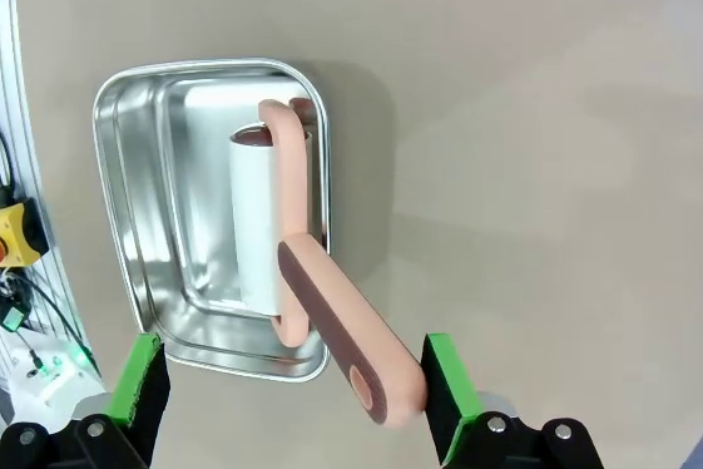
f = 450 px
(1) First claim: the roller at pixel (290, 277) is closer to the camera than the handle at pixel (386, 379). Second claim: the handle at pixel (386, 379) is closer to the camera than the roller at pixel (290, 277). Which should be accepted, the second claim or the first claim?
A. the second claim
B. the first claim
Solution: A
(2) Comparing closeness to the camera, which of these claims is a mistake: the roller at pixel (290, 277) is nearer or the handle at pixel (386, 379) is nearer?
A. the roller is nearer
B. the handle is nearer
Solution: A
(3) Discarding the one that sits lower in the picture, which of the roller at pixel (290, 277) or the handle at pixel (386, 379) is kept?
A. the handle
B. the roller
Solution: B
